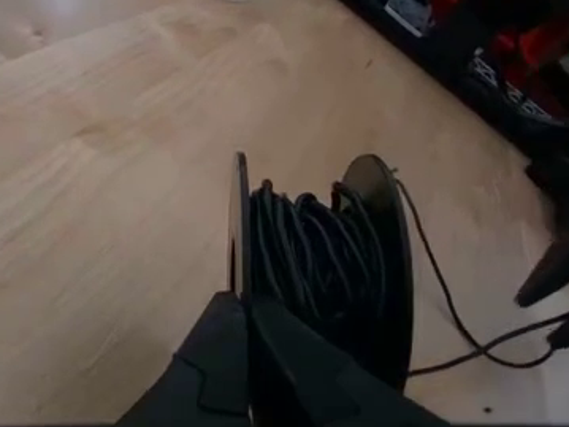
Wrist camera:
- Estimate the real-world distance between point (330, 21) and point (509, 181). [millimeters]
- 221 mm
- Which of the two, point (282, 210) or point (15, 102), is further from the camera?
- Point (15, 102)
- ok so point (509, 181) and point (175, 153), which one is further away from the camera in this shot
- Point (509, 181)
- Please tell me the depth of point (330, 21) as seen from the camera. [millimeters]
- 506 mm
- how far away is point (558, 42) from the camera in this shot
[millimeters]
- 242 mm
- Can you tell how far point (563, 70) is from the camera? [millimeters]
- 251 mm
